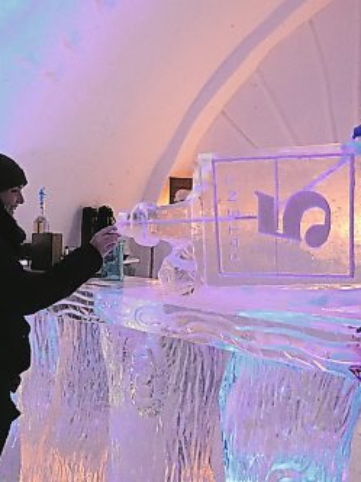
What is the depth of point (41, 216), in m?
4.47
